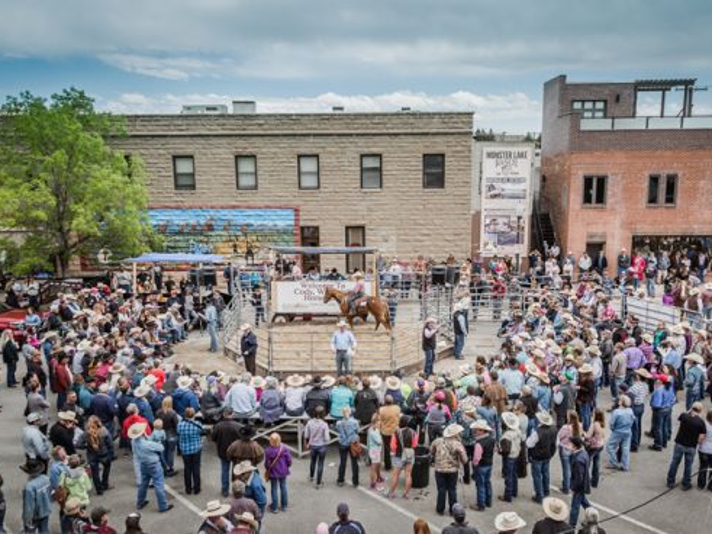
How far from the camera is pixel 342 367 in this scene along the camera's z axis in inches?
652

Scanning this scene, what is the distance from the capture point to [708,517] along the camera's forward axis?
408 inches

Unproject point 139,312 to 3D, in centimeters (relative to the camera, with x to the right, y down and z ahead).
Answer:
(-696, 147, 2056)

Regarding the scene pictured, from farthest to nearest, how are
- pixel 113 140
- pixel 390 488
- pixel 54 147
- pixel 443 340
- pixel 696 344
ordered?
1. pixel 113 140
2. pixel 54 147
3. pixel 443 340
4. pixel 696 344
5. pixel 390 488

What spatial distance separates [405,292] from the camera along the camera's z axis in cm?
2636

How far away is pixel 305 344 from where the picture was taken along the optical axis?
19292 millimetres

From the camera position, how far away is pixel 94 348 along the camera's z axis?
1544 cm

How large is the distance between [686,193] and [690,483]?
22513 millimetres

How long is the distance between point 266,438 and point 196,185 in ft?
64.2

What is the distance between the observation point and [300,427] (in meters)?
13.0

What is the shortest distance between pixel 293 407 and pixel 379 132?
19173mm

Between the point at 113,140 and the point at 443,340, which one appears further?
the point at 113,140

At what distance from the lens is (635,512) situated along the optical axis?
10574 millimetres

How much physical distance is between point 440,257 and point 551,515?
898 inches

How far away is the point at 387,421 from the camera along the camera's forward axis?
1145cm

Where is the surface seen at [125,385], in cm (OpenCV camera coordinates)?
(-448, 230, 1242)

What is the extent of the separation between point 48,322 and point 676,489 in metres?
17.8

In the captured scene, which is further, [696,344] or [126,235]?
[126,235]

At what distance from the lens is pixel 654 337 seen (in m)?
17.4

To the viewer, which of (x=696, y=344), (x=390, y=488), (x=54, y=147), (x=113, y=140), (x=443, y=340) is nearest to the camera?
(x=390, y=488)

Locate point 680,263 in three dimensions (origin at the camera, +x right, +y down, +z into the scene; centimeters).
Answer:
(1498, -17, 2843)

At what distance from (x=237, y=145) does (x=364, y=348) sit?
15.0m

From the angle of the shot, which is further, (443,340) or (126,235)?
(126,235)
